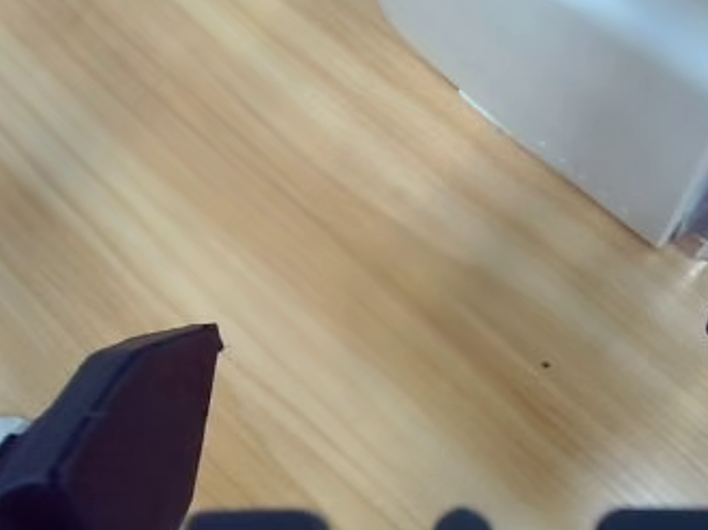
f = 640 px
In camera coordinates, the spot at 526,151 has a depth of 309 mm.
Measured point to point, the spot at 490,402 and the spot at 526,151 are 122 mm apart.
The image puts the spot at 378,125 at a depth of 337 mm.
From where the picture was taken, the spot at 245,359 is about 332 mm away.
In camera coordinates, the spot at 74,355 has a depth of 364 mm.
